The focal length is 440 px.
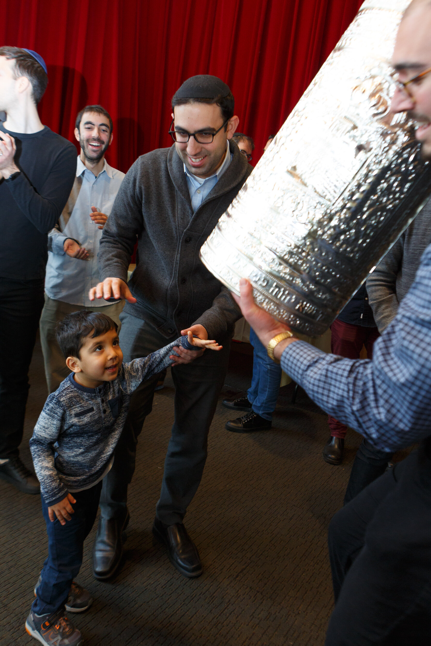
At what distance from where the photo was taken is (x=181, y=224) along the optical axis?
1.34 meters

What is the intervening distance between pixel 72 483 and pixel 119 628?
0.48 meters

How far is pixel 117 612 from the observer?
1.33 m

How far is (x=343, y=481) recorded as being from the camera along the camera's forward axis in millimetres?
2207

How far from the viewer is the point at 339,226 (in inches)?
26.2

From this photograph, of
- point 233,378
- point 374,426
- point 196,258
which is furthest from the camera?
point 233,378

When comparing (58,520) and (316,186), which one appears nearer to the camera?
(316,186)

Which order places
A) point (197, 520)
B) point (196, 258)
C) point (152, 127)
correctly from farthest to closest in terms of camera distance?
point (152, 127), point (197, 520), point (196, 258)

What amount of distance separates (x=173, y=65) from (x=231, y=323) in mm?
3370

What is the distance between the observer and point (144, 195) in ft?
4.45

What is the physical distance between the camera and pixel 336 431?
2.40m

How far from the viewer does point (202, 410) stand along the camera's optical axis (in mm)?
1471

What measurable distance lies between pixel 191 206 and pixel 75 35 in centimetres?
295

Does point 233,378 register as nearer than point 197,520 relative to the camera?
No

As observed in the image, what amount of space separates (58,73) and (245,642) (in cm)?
381

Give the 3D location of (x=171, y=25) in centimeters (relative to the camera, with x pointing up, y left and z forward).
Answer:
(255, 38, 377)

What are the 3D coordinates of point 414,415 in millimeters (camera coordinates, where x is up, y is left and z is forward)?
(-122, -262, 582)

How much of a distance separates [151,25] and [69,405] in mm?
3779

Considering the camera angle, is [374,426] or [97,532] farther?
[97,532]

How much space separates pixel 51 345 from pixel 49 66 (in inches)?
95.4

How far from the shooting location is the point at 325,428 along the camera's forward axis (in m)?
2.74

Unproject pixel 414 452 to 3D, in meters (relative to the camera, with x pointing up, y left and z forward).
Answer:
(-0.25, -0.38, 0.84)

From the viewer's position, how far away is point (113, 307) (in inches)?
94.3
